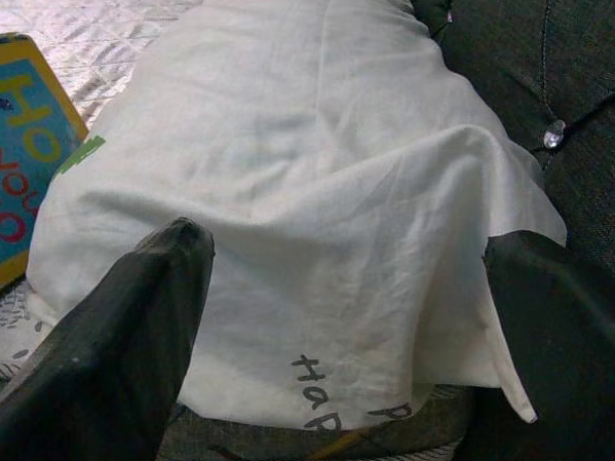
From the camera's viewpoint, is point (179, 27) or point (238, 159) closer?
point (238, 159)

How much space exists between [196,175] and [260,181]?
3.7 cm

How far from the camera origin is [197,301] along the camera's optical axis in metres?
0.091

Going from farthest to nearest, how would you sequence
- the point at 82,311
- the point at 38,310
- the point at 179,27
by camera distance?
1. the point at 179,27
2. the point at 38,310
3. the point at 82,311

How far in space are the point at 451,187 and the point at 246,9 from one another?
0.279 m

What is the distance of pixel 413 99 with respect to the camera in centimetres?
24.9

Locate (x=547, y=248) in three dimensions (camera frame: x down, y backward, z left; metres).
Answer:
(0.004, -0.082, -0.049)

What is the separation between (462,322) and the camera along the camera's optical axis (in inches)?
8.06

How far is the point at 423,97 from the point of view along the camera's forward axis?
252 mm

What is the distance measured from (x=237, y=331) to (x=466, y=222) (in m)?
0.138

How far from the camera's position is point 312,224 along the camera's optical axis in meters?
0.196

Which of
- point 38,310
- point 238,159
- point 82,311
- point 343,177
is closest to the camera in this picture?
point 82,311

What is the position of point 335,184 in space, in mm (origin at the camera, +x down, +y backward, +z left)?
(-22, -198, -13)

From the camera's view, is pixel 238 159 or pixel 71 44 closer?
pixel 238 159

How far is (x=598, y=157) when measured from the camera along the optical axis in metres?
0.217

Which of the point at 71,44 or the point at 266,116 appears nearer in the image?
the point at 266,116

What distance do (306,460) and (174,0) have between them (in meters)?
0.986

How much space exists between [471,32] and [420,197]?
0.257 metres

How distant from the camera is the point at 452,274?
199 mm

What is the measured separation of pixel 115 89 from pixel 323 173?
18.73 inches

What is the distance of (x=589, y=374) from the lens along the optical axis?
2.54 inches

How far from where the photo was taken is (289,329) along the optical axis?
234 millimetres

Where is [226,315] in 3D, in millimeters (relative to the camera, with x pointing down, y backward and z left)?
(48, -235, 46)
